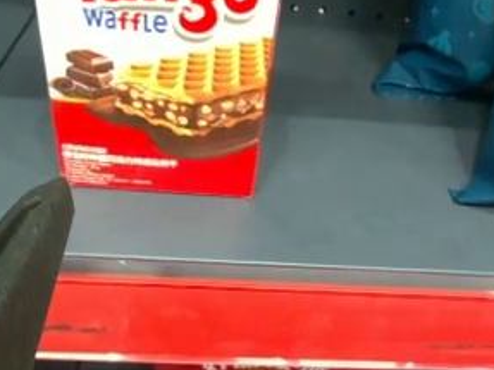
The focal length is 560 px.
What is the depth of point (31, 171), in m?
0.321
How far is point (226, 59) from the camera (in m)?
0.267
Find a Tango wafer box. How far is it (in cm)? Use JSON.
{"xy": [162, 54], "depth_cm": 26.6}
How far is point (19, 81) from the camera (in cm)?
39.5
